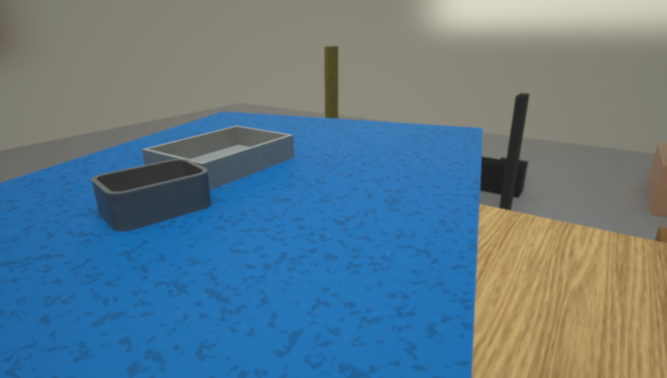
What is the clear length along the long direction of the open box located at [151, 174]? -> 3 inches.
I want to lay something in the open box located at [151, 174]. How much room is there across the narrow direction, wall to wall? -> 2 inches.
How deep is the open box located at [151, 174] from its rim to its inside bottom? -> 1 inch.
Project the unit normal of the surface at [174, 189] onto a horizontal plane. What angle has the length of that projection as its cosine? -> 0 degrees.
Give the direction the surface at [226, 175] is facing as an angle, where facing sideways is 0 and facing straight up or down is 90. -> 0 degrees.
